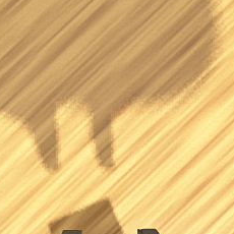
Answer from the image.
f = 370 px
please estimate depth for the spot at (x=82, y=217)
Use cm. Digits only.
16.1
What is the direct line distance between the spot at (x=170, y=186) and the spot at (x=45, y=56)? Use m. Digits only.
0.081
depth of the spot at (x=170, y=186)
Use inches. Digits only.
6.5
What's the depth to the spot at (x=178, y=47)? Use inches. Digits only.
6.8
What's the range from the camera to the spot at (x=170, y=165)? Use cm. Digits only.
16.7
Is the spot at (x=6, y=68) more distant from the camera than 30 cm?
no
